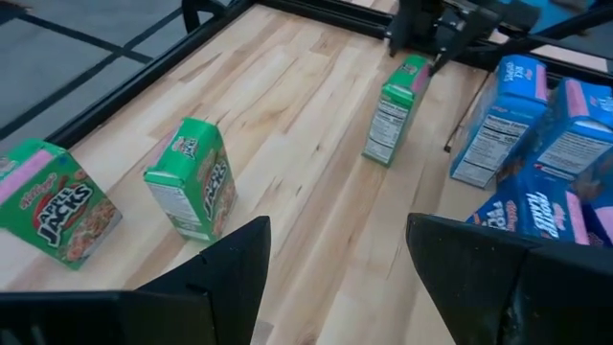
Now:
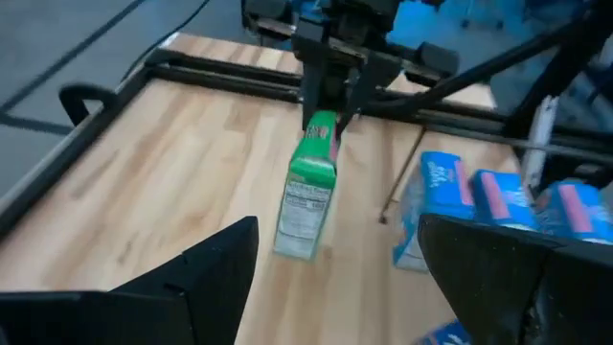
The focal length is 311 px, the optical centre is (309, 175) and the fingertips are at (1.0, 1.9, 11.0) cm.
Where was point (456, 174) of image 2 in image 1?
[535, 75]
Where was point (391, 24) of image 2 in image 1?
out of view
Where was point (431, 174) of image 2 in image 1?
[507, 72]
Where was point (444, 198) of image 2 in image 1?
[517, 91]
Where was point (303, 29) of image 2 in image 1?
out of view
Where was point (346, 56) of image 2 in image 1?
out of view
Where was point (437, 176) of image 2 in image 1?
[513, 73]
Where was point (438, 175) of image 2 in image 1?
[515, 73]
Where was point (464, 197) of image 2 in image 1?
[539, 93]
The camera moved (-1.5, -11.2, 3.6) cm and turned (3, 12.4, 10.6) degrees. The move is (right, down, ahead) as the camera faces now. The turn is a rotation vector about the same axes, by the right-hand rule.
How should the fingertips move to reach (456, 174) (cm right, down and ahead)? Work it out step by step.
Match in image 1: (535, 75)
Lens distortion: small
Corrected for the turn = (535, 75) rotated by (-3, -12.4, -10.6) degrees = (425, 74)
Shift in y = 74 − 174 = -100 px
Pixels from centre = 74 − 175 = -101 px
Depth = (focal length × move down − pixels from centre × move ahead) ÷ shift = (311 × (-11.2) − (-101) × 3.6) ÷ (-100) = (-3483.2 − (-363.6)) ÷ (-100) = -3119.6 ÷ (-100) = 31.2 cm
Right of the camera ≈ 14.9 cm
Down from the camera ≈ 0.0 cm
From the fingertips = (right, down, depth) − fingertips = (14.9, 0.0, 31.2) − (1.0, 1.9, 11.0) = (13.9, -1.9, 20.2) cm
Between the fingers? no
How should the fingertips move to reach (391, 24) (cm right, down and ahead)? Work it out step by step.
Match in image 1: out of view, so can't triangulate
Estimated depth ≈ 25.2 cm
Right of the camera = (x − centre x) × depth ÷ focal length = (391 − 309) × 25.2 ÷ 311 = 6.6 cm
Down from the camera = (y − centre y) × depth ÷ focal length = (24 − 175) × 25.2 ÷ 311 = -12.2 cm
From the fingertips = (right, down, depth) − fingertips = (6.6, -12.2, 25.2) − (1.0, 1.9, 11.0) = (5.6, -14.1, 14.2) cm
Between the fingers? no
